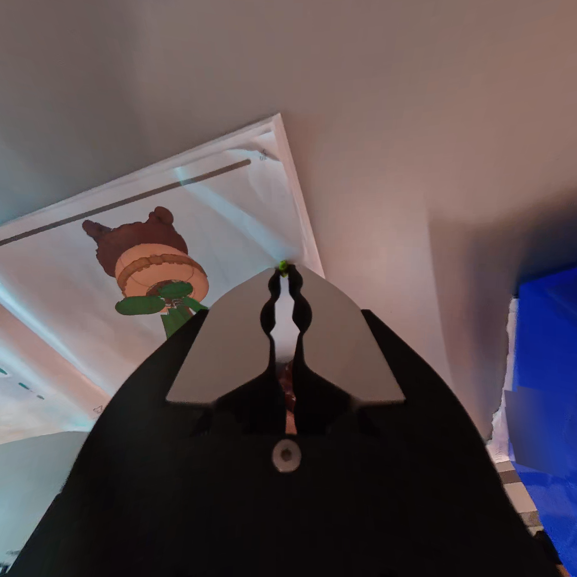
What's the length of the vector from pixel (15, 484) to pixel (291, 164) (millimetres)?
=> 507 millimeters
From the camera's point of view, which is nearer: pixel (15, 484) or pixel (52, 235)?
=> pixel (52, 235)
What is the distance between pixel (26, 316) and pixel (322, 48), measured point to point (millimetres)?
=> 225 millimeters
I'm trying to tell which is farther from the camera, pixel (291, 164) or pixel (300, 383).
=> pixel (291, 164)
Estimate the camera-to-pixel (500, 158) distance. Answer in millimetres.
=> 113 millimeters
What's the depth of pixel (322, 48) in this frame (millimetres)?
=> 92 millimeters
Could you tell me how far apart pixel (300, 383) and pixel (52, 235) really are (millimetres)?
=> 153 millimeters
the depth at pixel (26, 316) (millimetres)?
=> 159 millimeters
